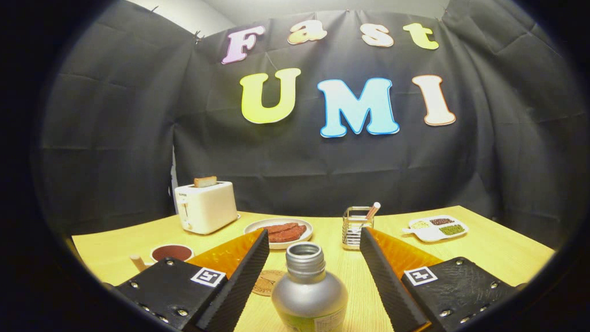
the toaster located at column 205, row 206 camera range:
0.503 m
farther from lens, the coaster located at column 267, row 282 or the spot at column 313, row 236:
the spot at column 313, row 236
nearer to lens (the spot at column 387, row 76 / the divided dish located at column 436, row 228):
the divided dish located at column 436, row 228
